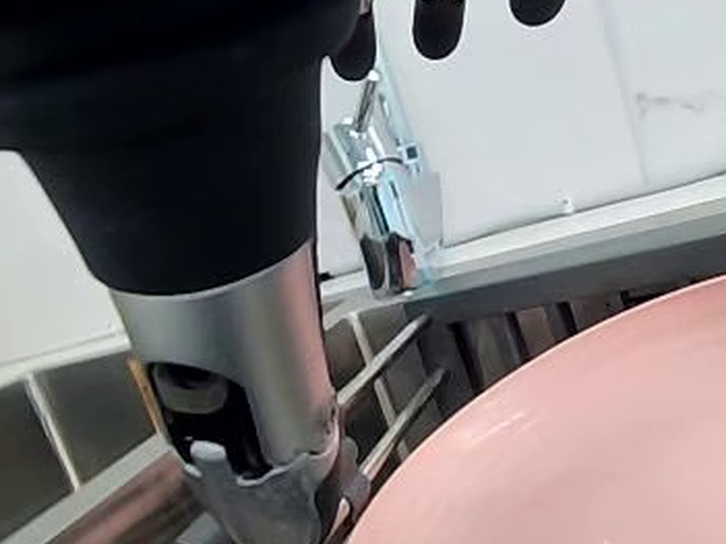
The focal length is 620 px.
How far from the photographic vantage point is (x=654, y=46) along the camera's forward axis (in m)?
0.409

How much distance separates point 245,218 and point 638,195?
1.406ft

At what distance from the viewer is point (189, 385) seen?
7.0 cm

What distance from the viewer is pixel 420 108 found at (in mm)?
461

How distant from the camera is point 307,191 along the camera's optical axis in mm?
65

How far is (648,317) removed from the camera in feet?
0.774

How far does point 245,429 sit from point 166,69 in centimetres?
4.3

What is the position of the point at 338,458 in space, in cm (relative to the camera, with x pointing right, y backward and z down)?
(-0.3, -8.5, 2.6)

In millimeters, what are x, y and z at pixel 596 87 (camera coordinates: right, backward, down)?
(155, -427, -122)

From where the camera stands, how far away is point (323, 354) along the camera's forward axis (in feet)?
0.252

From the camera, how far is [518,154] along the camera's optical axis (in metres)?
0.455

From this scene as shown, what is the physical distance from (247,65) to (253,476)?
50mm

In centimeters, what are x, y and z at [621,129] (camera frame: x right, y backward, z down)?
(17.2, -43.0, -9.5)

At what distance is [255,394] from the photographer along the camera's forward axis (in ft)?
0.233

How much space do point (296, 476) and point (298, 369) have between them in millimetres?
16

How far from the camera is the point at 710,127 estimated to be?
1.350ft

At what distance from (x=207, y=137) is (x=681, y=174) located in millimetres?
437
